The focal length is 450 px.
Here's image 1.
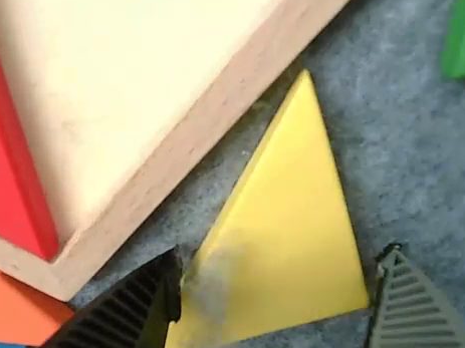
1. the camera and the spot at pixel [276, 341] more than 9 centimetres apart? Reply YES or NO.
YES
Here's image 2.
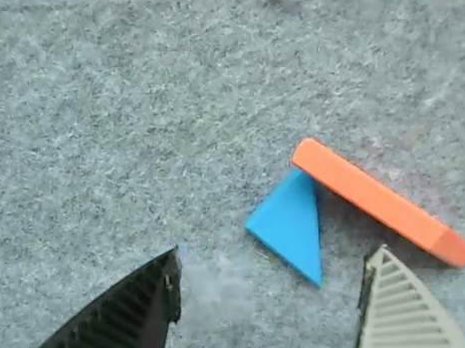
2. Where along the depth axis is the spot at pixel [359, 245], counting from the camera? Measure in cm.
16.0 centimetres
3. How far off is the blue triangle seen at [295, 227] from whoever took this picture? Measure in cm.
15.4 centimetres
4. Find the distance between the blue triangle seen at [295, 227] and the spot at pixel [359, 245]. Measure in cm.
2.5 centimetres
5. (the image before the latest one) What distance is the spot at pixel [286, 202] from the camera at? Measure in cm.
10.6 centimetres
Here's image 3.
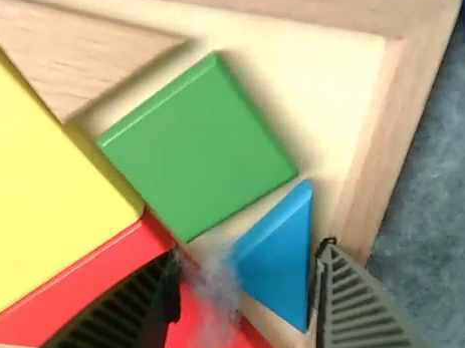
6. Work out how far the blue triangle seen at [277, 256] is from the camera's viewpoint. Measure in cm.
12.4 centimetres
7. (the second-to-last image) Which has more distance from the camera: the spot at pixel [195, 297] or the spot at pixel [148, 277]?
The spot at pixel [195, 297]
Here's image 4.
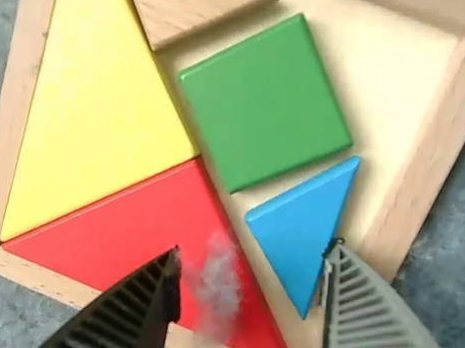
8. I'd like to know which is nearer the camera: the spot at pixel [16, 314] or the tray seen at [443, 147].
The tray seen at [443, 147]
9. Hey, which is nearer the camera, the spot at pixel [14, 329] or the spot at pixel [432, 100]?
The spot at pixel [432, 100]
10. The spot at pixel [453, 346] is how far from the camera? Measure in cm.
13.2 centimetres
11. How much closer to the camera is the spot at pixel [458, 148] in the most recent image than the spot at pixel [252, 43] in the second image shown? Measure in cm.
3.2 centimetres
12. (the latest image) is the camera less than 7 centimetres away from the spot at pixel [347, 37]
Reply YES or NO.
NO
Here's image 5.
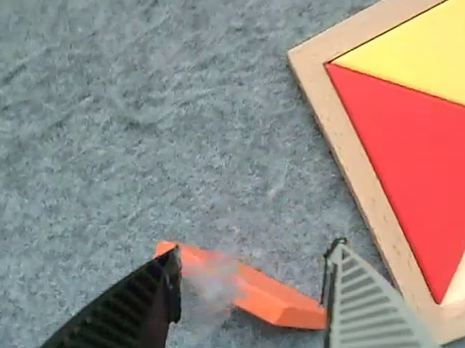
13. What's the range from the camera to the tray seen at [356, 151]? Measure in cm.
16.3 centimetres
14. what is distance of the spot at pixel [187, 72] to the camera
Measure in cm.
17.0 centimetres
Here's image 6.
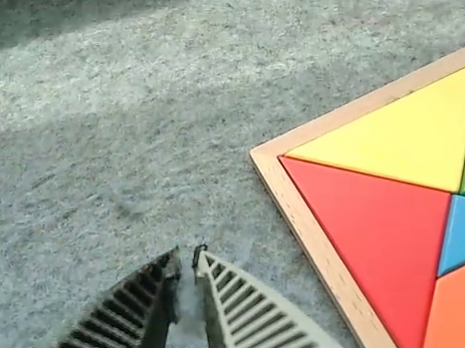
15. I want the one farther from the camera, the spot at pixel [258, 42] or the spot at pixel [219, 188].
The spot at pixel [258, 42]
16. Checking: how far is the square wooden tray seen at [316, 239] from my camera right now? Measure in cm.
17.6 centimetres
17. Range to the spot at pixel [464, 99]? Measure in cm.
19.8 centimetres
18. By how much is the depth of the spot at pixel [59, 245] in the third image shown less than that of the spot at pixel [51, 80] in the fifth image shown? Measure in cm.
5.2 centimetres
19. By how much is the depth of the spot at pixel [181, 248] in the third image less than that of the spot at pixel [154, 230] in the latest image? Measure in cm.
7.0 centimetres
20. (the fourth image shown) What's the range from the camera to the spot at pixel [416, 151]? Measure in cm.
12.0 centimetres
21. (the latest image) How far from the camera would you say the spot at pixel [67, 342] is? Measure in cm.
8.9 centimetres
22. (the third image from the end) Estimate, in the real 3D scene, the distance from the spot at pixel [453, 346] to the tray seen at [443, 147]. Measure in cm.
5.9 centimetres
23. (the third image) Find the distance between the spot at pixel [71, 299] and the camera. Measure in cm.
12.7 centimetres
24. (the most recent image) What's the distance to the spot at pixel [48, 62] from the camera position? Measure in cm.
26.6 centimetres
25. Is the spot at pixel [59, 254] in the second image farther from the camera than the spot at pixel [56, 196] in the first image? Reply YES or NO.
YES
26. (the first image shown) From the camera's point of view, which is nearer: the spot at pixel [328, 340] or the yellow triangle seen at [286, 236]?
The yellow triangle seen at [286, 236]
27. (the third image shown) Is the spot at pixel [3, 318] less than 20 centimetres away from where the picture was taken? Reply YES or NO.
YES
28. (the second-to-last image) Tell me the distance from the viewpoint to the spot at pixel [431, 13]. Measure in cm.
15.8 centimetres
